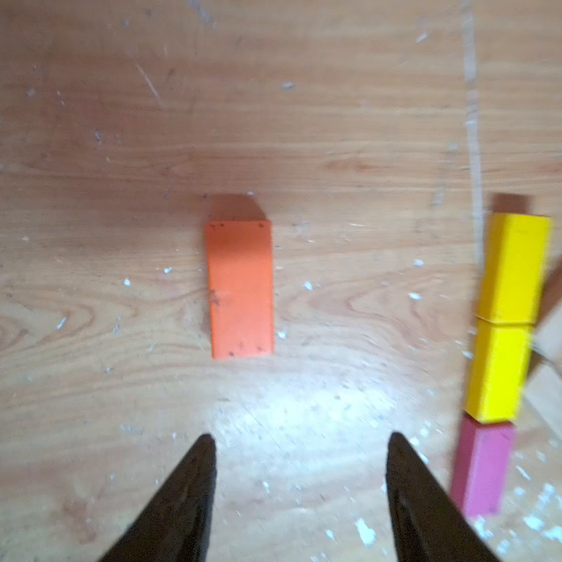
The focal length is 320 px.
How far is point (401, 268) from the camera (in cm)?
18.0
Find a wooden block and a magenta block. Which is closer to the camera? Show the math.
Wooden block: pixel (237, 240), depth ≈ 14.3 cm
Magenta block: pixel (484, 439), depth ≈ 19.8 cm
Comparison: 14.3 < 19.8
Closer to the camera: wooden block
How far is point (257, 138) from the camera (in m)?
0.15
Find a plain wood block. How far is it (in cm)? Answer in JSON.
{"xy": [550, 396], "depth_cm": 20.9}
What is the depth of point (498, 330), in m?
0.19
